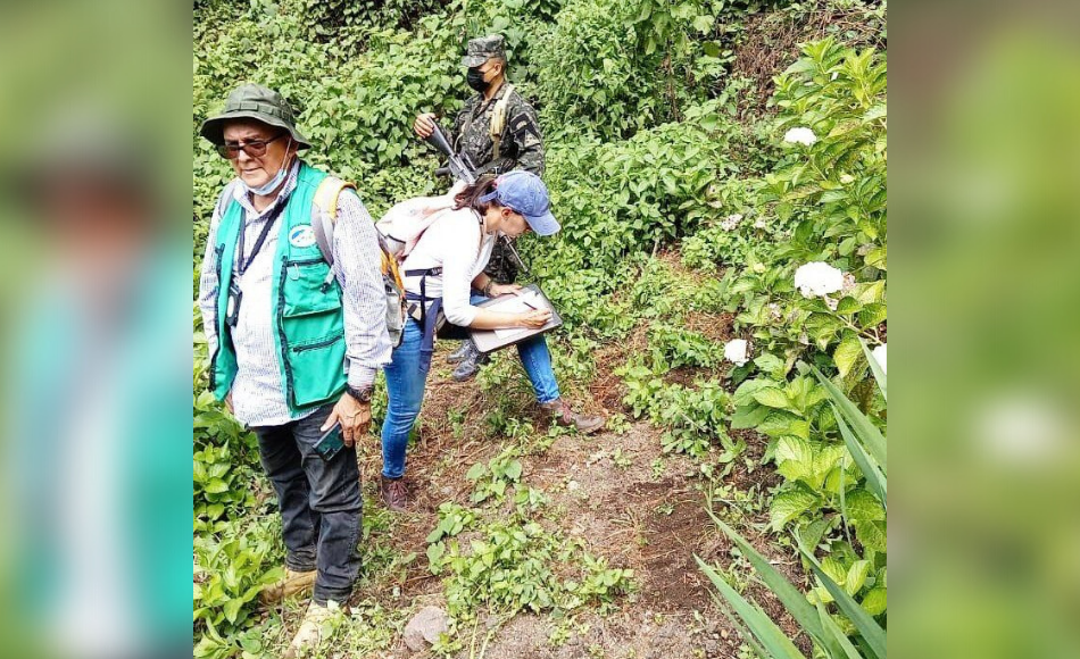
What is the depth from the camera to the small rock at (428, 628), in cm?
287.1
